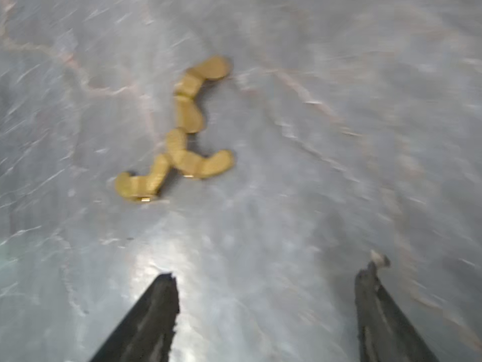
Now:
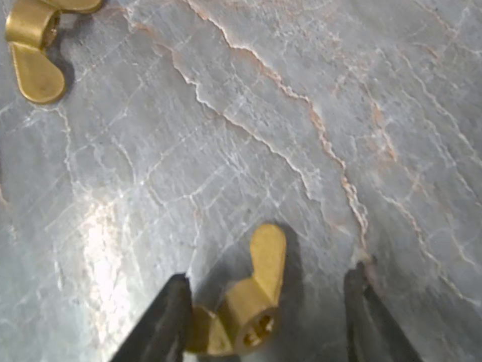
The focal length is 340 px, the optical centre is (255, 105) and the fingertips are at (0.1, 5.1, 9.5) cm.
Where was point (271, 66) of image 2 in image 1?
[333, 114]
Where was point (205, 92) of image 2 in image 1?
[291, 131]
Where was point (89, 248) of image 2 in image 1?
[221, 226]
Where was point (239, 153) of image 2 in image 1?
[315, 169]
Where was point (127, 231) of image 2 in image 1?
[245, 216]
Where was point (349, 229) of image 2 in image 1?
[390, 217]
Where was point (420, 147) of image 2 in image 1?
[434, 166]
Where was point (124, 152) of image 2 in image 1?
[242, 167]
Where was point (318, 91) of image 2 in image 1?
[365, 130]
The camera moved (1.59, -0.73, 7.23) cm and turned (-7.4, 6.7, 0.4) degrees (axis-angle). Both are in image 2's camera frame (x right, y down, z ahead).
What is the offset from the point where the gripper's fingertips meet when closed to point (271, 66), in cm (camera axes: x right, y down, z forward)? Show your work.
Same point in image 1: (333, 114)
Lens distortion: small
With the camera's turn undone = (333, 114) rotated by (7.4, -6.7, -0.4) degrees = (292, 70)
Disparity in x = 292 - 271 = 21 px
Pixels from centre = 292 - 255 = 37 px
Depth = (focal length · move right - pixels from centre · move ahead) / disparity = (340 · 1.59 - 37 · 7.23) / 21 = (540.6 - 267.51) / 21 = 273.09 / 21 = 13.0 cm
Right of the camera = (x - centre x) · depth / focal length = (271 - 255) · 13.0 / 340 = 0.6 cm
Down from the camera = (y - centre y) · depth / focal length = (66 - 105) · 13.0 / 340 = -1.5 cm
From the fingertips = (right, down, depth) - fingertips = (0.6, -1.5, 13.0) - (0.1, 5.1, 9.5) = (0.5, -6.6, 3.5) cm
Between the fingers? no
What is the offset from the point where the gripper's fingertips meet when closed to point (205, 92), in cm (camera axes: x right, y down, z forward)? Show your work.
Same point in image 1: (291, 131)
Lens distortion: small
With the camera's turn undone = (291, 131) rotated by (7.4, -6.7, -0.4) degrees = (251, 87)
Disparity in x = 251 - 205 = 46 px
Pixels from centre = 251 - 255 = -4 px
Depth = (focal length · move right - pixels from centre · move ahead) / disparity = (340 · 1.59 - (-4) · 7.23) / 46 = (540.6 - (-28.92)) / 46 = 569.52 / 46 = 12.4 cm
Right of the camera = (x - centre x) · depth / focal length = (205 - 255) · 12.4 / 340 = -1.8 cm
Down from the camera = (y - centre y) · depth / focal length = (92 - 105) · 12.4 / 340 = -0.5 cm
From the fingertips = (right, down, depth) - fingertips = (-1.8, -0.5, 12.4) - (0.1, 5.1, 9.5) = (-1.9, -5.6, 2.9) cm
Between the fingers? no
